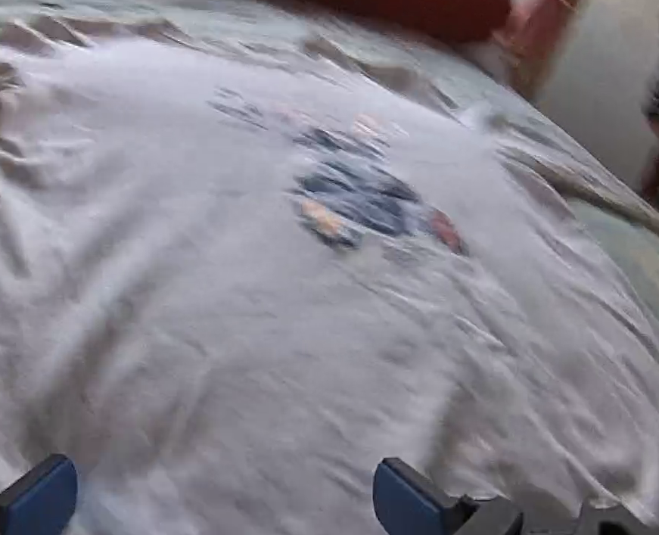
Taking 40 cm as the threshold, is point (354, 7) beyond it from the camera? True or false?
True
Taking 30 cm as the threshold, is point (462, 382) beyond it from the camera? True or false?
False
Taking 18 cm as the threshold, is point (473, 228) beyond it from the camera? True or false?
True
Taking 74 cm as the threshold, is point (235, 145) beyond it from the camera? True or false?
False
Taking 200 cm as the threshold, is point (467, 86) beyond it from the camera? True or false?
False
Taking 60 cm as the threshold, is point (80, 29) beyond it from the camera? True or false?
False
